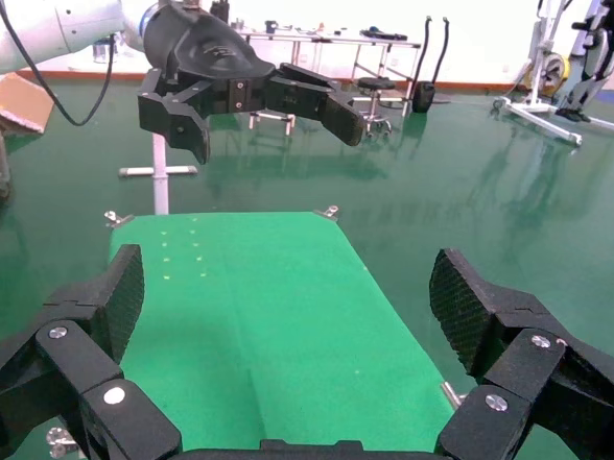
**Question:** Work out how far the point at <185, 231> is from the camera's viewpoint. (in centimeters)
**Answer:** ~132.7 centimeters.

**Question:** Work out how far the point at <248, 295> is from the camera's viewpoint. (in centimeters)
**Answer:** ~110.0 centimeters.

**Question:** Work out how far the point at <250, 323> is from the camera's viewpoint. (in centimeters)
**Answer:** ~102.0 centimeters.

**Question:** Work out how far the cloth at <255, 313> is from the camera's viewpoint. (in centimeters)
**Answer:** ~104.9 centimeters.

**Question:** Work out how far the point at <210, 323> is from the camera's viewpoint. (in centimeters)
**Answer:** ~100.9 centimeters.

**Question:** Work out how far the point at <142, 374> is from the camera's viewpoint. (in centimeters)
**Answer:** ~86.6 centimeters.

